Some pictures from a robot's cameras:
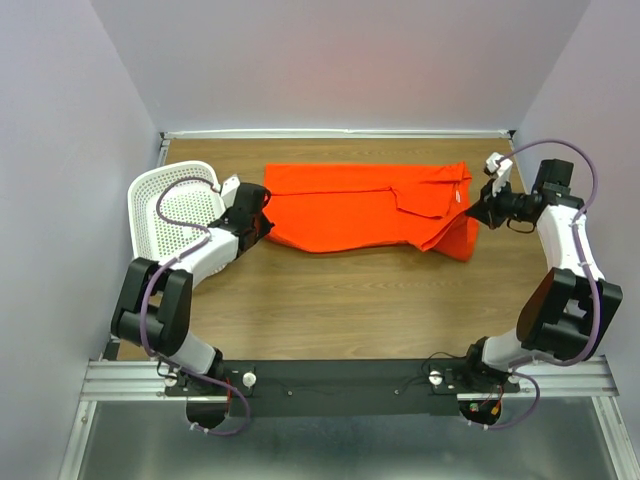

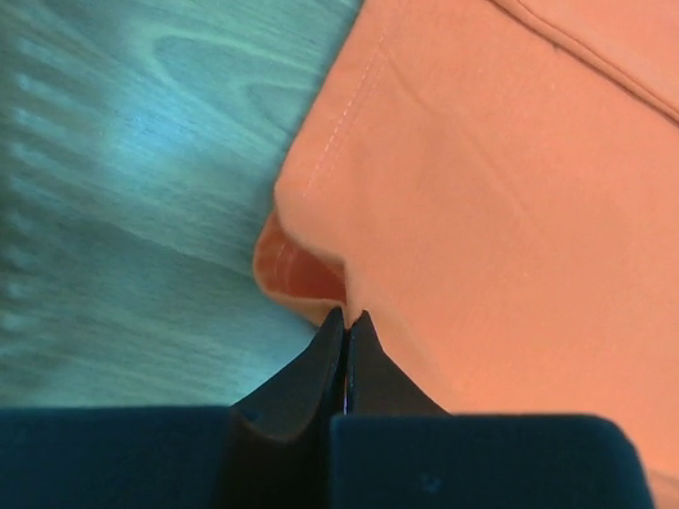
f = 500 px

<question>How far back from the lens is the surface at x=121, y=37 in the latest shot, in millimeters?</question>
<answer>176</answer>
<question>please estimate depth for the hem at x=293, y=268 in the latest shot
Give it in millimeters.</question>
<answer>202</answer>
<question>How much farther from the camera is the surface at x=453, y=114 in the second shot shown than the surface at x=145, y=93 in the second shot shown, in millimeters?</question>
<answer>35</answer>
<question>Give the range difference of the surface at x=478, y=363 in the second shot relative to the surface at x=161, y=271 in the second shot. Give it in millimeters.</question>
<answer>47</answer>
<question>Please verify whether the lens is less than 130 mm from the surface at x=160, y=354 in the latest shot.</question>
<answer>no</answer>
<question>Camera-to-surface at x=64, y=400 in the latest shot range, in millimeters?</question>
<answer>186</answer>
